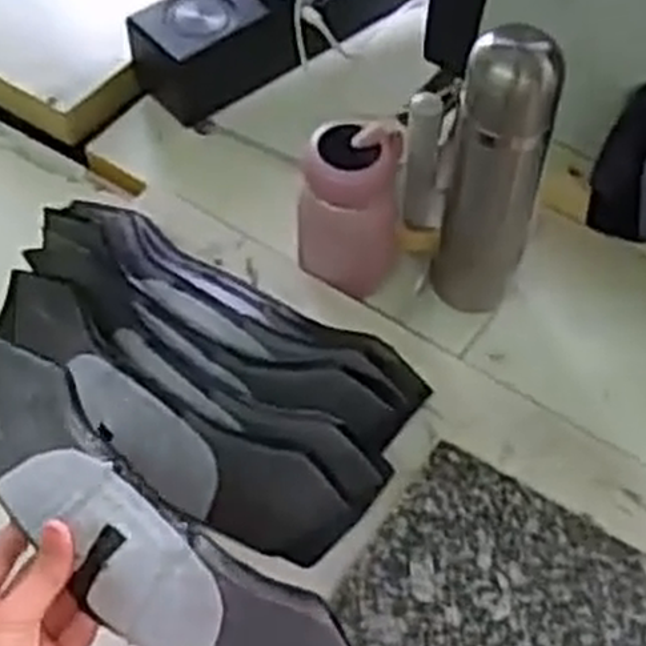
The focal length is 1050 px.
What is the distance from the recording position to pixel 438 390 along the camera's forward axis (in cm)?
77.9

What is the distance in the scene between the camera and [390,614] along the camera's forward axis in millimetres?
664

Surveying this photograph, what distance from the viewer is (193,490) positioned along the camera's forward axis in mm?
705

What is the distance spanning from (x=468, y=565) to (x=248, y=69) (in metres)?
0.51

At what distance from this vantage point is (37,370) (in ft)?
2.05

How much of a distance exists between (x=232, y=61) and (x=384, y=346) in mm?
330

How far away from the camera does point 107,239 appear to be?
0.79 meters

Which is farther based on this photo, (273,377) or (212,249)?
(212,249)

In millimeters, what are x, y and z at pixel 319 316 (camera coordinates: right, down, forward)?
(-2, -4, 815)

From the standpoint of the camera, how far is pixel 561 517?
701 millimetres

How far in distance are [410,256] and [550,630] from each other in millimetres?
342

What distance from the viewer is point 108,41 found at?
3.367ft

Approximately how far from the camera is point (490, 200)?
0.76m

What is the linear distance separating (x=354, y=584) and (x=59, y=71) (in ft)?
1.87

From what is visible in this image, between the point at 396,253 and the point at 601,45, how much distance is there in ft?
0.77

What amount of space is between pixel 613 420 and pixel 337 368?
22.0 cm

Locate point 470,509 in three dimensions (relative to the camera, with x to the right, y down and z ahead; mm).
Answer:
(101, 127, 706)

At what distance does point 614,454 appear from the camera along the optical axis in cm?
75.4

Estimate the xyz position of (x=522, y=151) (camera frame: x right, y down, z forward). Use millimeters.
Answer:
(137, -116, 720)
